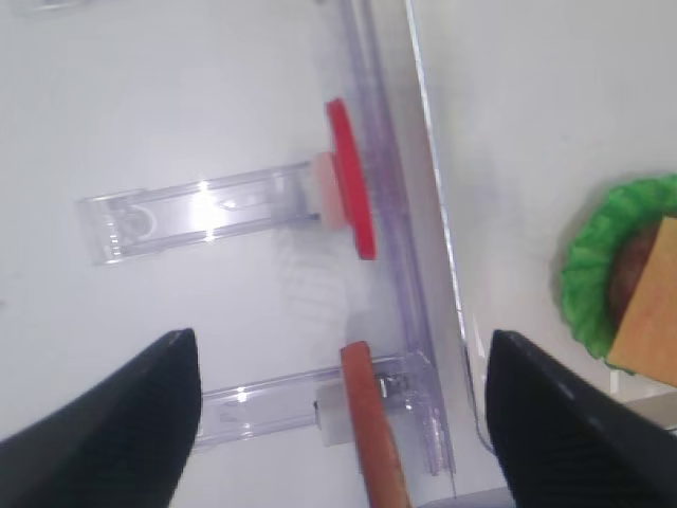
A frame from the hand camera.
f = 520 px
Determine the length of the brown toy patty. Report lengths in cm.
approx. 5.1 cm

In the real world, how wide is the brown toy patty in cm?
approx. 1.5 cm

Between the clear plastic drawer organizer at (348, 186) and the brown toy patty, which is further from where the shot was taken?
the brown toy patty

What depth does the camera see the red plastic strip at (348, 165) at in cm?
approx. 22.5 cm

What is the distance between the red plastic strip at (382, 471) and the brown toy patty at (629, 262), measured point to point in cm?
approx. 17.3 cm

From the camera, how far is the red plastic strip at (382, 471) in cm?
approx. 23.0 cm

